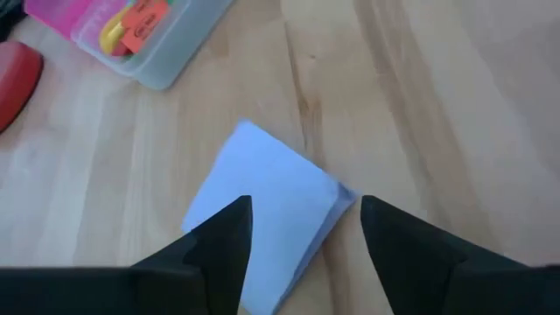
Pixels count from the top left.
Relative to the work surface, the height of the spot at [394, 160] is 0.0 centimetres.
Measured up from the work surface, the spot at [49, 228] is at 0.0 centimetres.
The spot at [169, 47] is 2.5 centimetres above the work surface.
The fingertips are 3.1 centimetres off the work surface.
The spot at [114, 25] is 2.4 centimetres above the work surface.
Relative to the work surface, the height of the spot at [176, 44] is 2.1 centimetres.
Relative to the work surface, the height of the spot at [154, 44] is 3.4 centimetres.
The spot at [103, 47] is 2.2 centimetres above the work surface.
